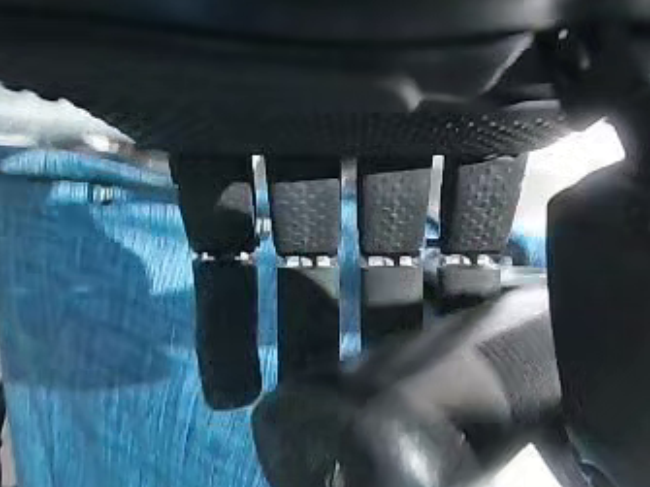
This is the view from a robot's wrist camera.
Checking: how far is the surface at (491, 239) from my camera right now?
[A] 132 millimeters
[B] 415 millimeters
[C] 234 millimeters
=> A
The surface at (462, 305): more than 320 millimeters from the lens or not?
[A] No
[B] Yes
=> A
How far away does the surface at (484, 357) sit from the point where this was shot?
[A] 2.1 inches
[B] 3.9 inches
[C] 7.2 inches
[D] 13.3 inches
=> B
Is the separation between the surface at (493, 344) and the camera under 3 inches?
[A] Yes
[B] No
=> B
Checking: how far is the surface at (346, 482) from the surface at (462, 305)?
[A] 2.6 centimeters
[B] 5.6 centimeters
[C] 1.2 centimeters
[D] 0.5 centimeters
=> B
